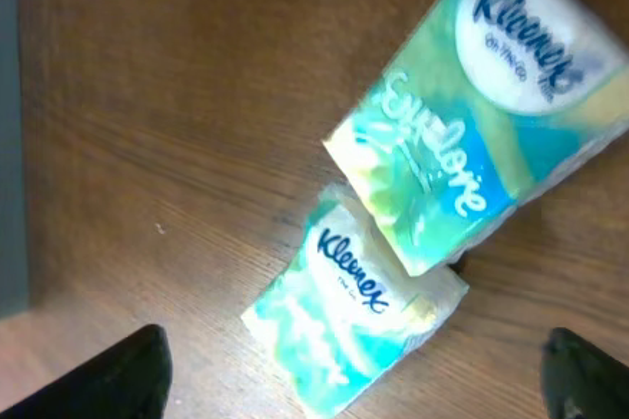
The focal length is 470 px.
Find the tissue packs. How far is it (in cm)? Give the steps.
Pixel: (474, 170)
Opposite edges: (352, 184), (588, 10)
Size in the image = sqrt((588 - 352)^2 + (184 - 10)^2) = 293 px
Actual size: about 7.5 cm
Distance = focal length * actual size / size in the image = 470 * 7.5 / 293 = 12.0 cm
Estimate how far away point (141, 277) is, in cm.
27.2
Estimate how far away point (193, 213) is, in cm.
23.4
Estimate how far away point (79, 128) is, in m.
0.292
